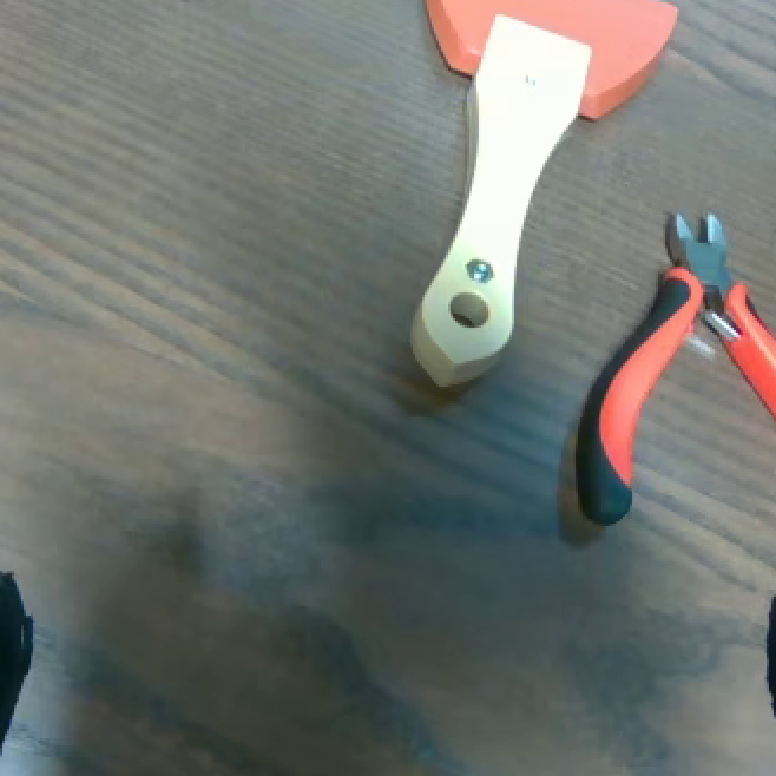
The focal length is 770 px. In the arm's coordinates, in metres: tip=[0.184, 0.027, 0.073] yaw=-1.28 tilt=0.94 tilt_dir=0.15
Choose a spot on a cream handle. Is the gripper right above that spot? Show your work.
Cream handle: pixel (534, 64)
Where the gripper would land: (326, 678)
Offset right in the image ≈ 0.054 m
Offset up in the image ≈ 0.179 m
Image right, in the arm's axes = (cos(yaw), sin(yaw)) = (cos(-1.28), sin(-1.28)) = (0.287, -0.958)
Image up, in the arm's axes = (-sin(yaw), cos(yaw)) = (0.958, 0.287)
Move = offset right × image right + offset up × image up = 0.054 × (0.287, -0.958) + 0.179 × (0.958, 0.287) = (0.187, 0.000) m
Target = tip + move = (0.184, 0.027) + (0.187, 0.000) = (0.371, 0.027) m
Length of the move = √(0.187² + 0.000²) = 0.187 m
Lined up (within 0.02 m)? 0.187 ≥ 0.02, so no
